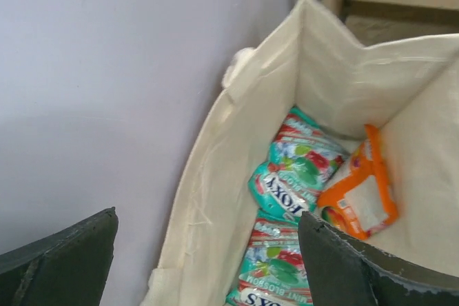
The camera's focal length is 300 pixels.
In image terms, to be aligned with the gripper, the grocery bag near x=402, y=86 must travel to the left.
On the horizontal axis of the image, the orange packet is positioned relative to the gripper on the right.
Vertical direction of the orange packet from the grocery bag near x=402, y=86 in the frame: down
